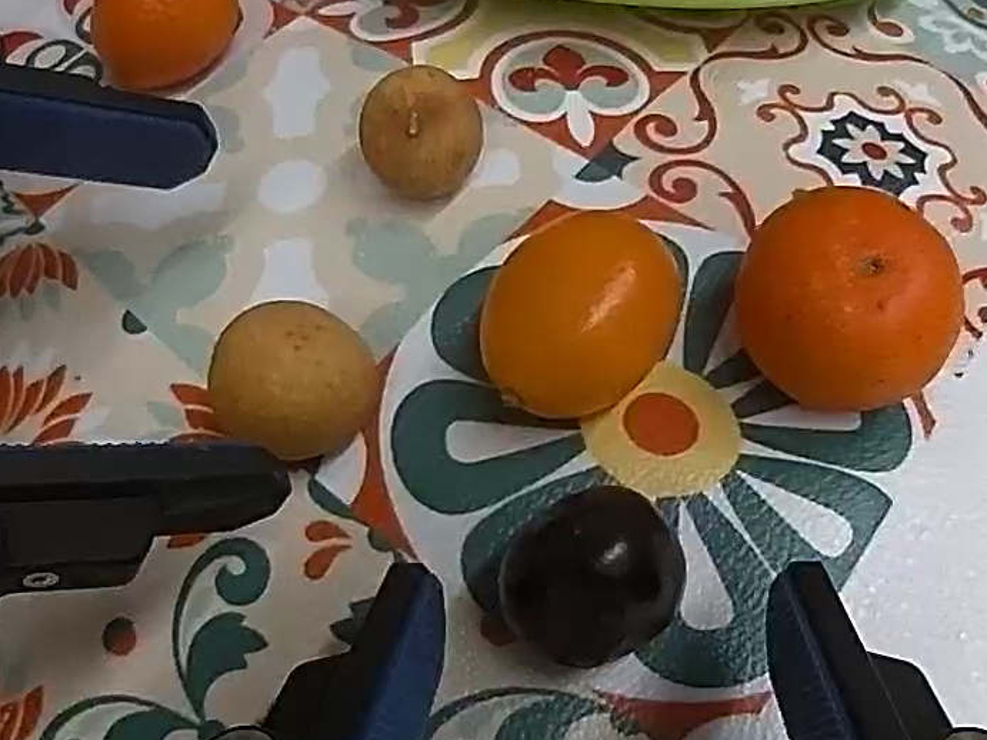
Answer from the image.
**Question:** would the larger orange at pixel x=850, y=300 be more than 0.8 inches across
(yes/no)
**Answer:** Yes

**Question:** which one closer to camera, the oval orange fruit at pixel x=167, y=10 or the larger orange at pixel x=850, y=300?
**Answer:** larger orange

